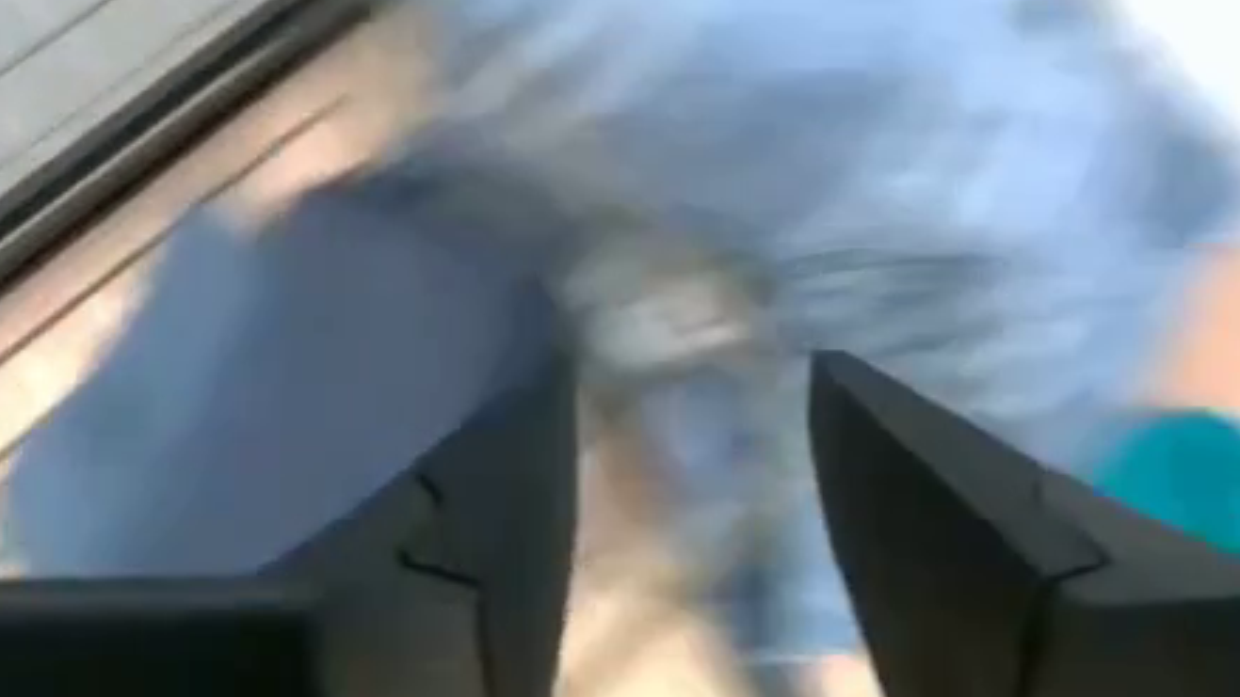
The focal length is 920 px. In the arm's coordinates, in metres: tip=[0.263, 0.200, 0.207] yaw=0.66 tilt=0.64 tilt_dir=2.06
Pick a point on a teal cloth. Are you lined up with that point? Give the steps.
Teal cloth: at (1201, 472)
Spot straight below the gripper: (561, 451)
Error right in the image ~ 0.234 m
Error up in the image ~ -0.010 m
Image right, in the arm's axes = (cos(yaw), sin(yaw)) = (cos(0.66), sin(0.66)) = (0.790, 0.613)
Image up, in the arm's axes = (-sin(yaw), cos(yaw)) = (-0.613, 0.790)
Move = error right * image right + error up * image up = 0.234 * (0.790, 0.613) + (-0.010) * (-0.613, 0.790) = (0.191, 0.136) m
Target = tip + move = (0.263, 0.200) + (0.191, 0.136) = (0.454, 0.336) m
Length of the move = sqrt(0.191**2 + 0.136**2) = 0.234 m
Lined up (within 0.02 m)? 0.234 >= 0.02, so no
